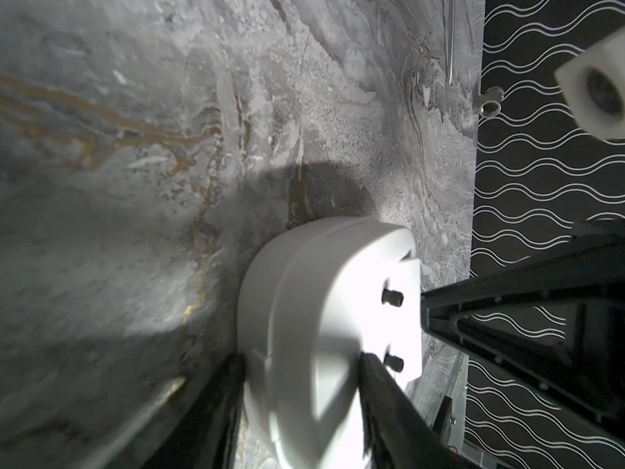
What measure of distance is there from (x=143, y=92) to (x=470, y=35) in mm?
430

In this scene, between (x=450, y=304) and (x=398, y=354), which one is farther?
(x=450, y=304)

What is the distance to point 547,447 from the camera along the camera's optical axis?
574 mm

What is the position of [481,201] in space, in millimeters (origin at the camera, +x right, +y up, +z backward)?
(336, 63, -532)

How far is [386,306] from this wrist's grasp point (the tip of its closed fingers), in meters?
0.040

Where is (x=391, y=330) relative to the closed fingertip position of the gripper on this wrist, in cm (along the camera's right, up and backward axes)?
(3.7, 0.8, -1.8)

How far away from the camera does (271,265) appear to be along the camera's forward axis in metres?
0.091

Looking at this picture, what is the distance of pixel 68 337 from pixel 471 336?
6.69 inches

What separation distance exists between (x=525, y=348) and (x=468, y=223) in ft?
1.115

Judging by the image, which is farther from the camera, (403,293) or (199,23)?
(403,293)

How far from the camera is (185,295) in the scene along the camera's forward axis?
0.081 meters

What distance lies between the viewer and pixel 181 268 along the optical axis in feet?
0.259

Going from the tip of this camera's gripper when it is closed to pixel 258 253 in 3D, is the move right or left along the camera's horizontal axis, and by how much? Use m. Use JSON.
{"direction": "left", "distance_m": 0.018}

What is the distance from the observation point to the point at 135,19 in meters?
0.062

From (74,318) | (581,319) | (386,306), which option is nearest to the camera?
(74,318)

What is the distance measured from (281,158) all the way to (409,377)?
0.117 meters

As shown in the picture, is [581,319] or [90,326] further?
[581,319]

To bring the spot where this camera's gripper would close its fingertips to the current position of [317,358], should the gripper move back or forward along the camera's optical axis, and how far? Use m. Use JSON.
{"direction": "back", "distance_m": 0.021}

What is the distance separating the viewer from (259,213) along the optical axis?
100 mm

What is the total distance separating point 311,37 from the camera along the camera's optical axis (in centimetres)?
11.2

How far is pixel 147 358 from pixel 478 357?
6.21 inches

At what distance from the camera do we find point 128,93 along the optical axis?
63 mm

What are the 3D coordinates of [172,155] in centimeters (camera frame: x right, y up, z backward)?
(-4.0, 2.1, -7.3)

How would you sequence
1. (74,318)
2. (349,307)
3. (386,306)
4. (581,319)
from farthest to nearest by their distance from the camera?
(581,319), (386,306), (349,307), (74,318)

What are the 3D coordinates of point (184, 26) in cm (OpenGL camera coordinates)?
(-3.7, 5.6, -7.1)

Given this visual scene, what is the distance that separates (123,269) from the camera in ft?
0.220

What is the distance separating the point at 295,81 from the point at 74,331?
0.106 m
